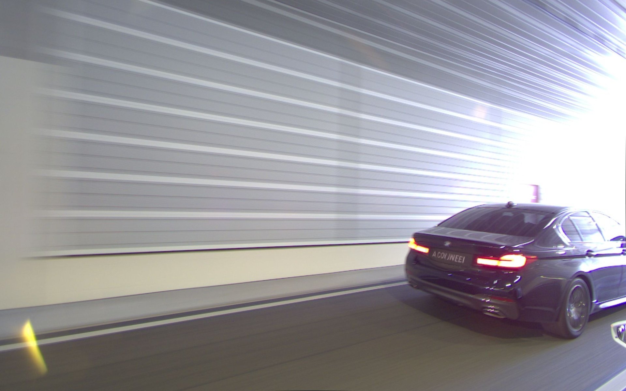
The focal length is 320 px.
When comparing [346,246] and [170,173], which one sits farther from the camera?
[346,246]

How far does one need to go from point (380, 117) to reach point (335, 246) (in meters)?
2.85

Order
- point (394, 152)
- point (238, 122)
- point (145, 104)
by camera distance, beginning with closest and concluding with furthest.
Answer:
point (145, 104), point (238, 122), point (394, 152)

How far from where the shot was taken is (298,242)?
237 inches

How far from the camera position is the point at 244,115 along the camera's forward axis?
17.7ft

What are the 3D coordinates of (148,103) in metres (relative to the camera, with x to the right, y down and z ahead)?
(-2.45, -1.33, 4.70)

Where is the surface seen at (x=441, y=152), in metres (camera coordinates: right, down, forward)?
(3.12, -1.07, 7.91)

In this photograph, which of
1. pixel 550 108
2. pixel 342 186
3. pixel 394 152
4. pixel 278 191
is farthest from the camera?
pixel 550 108

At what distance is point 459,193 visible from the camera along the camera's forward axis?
27.2 feet

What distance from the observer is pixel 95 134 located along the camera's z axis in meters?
4.39

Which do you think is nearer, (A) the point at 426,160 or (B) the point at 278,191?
(B) the point at 278,191

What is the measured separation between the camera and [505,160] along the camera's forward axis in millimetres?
9353

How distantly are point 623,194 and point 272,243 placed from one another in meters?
15.9

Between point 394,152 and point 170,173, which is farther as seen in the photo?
point 394,152

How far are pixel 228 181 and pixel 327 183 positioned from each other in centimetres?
193

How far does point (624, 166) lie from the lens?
13570 mm

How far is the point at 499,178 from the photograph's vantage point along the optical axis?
9.17 meters

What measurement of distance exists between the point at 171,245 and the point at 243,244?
3.68 ft

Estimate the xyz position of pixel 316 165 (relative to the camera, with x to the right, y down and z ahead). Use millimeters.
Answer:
(26, -591, 6152)

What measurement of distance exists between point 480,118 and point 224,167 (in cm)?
710

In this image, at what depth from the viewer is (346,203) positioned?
6.49 metres

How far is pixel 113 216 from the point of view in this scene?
14.7ft

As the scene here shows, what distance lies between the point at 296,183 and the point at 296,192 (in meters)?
0.15
